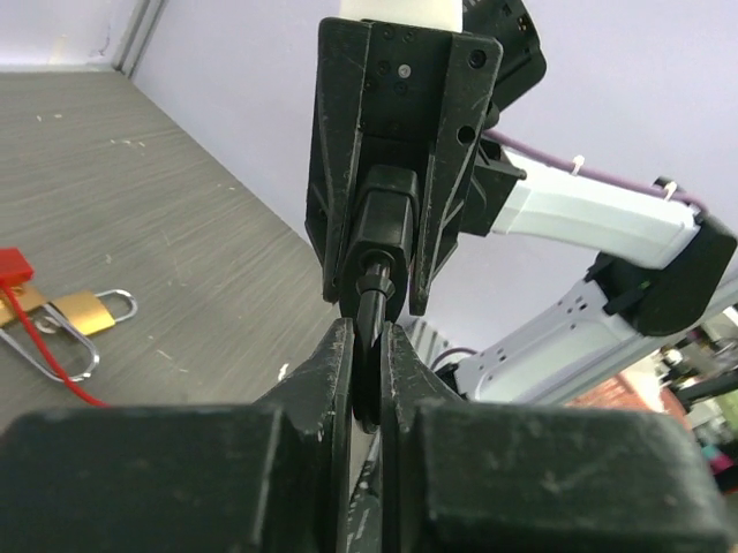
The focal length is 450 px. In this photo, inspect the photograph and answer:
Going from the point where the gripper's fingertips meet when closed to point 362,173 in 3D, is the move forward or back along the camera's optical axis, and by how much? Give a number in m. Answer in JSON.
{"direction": "forward", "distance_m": 0.076}

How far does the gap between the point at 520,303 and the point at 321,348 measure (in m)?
0.772

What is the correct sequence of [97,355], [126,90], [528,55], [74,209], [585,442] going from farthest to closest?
[126,90]
[74,209]
[97,355]
[528,55]
[585,442]

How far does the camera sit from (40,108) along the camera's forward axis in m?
0.607

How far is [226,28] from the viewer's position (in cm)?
75.0

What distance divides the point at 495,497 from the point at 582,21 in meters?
0.751

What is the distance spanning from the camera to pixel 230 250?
668 mm

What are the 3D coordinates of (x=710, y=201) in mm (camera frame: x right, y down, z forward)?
(511, -116, 668)

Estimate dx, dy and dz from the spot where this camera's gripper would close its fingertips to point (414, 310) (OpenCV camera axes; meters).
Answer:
(0.020, -0.004, 0.031)

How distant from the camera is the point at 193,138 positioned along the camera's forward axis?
798mm

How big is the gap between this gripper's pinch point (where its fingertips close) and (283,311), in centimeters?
52.3

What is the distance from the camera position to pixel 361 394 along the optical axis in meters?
0.123

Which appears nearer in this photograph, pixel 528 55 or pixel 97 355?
pixel 528 55

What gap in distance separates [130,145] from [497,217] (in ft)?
1.920

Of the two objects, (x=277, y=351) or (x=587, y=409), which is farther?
(x=277, y=351)

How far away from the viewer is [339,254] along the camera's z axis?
0.178 meters

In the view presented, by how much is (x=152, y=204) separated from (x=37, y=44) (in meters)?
0.302

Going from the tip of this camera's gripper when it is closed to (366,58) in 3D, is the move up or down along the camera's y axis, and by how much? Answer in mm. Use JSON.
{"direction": "up", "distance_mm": 112}

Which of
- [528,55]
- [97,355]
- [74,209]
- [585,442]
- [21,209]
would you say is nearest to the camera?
[585,442]

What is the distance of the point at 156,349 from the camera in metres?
0.486

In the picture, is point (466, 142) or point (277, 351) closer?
point (466, 142)

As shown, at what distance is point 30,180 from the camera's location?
1.713 ft

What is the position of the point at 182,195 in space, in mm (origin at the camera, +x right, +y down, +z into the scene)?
(-281, -126, 679)

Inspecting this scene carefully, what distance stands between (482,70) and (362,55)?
0.052 meters

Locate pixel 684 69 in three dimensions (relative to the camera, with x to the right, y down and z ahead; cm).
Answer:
(42.9, -28.5, 60.8)

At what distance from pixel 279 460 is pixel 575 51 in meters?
0.751

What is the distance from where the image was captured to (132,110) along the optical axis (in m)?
0.736
